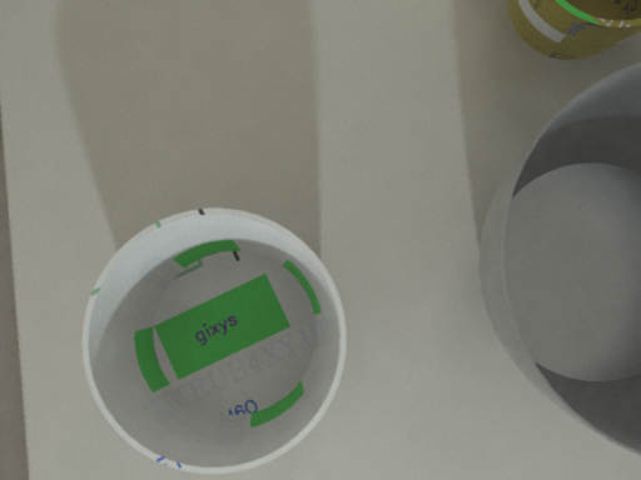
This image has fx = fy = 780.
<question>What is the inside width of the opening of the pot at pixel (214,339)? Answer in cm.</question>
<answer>10.1</answer>
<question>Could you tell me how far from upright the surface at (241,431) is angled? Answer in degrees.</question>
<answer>8</answer>
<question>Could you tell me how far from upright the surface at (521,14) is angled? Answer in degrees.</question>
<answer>7</answer>
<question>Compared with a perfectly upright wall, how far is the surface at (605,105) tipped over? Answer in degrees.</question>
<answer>7</answer>
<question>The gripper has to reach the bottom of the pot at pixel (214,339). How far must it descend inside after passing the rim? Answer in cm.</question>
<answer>7.7</answer>
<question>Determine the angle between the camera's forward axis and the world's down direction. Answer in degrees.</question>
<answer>5</answer>
